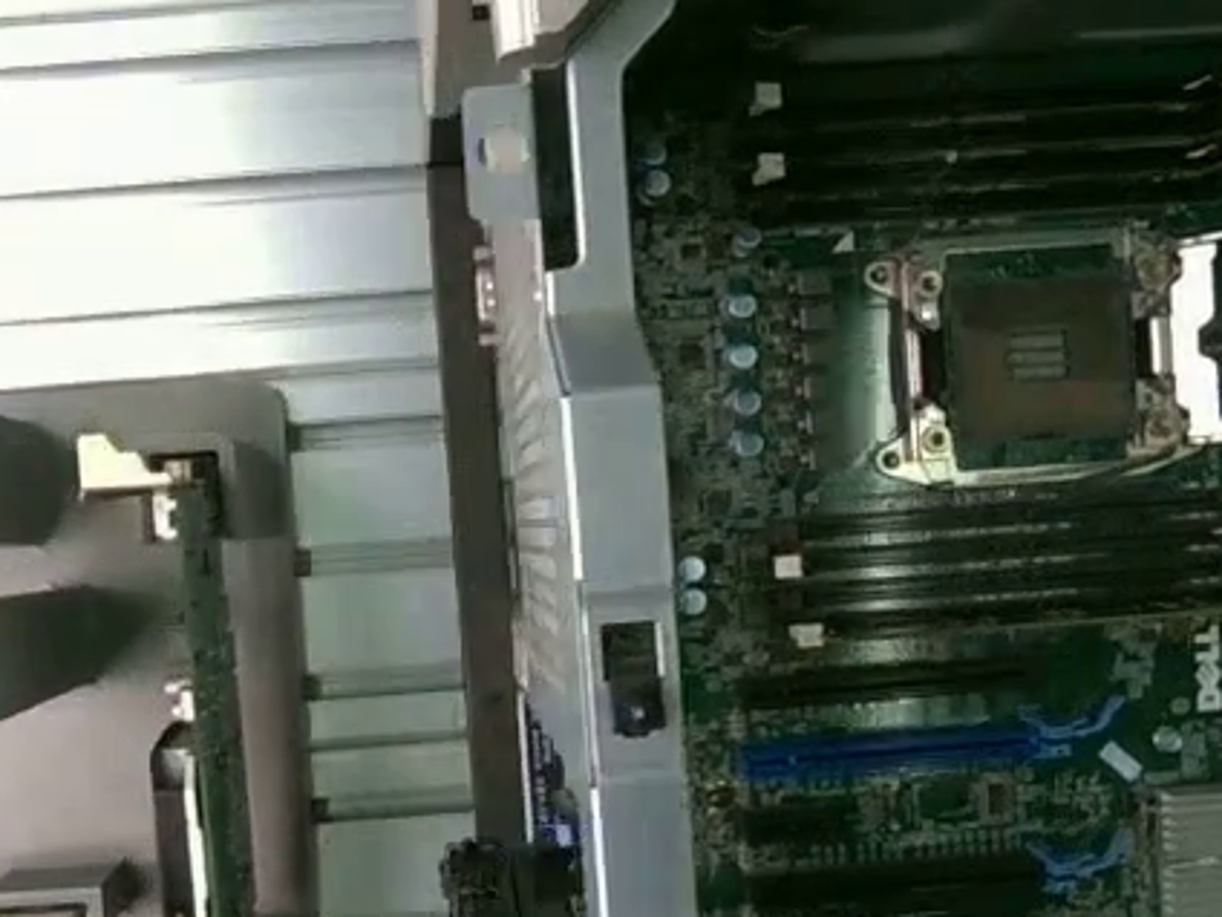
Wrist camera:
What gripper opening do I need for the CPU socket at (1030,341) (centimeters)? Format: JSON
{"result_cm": 8.3}
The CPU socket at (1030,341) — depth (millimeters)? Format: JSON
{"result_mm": 342}
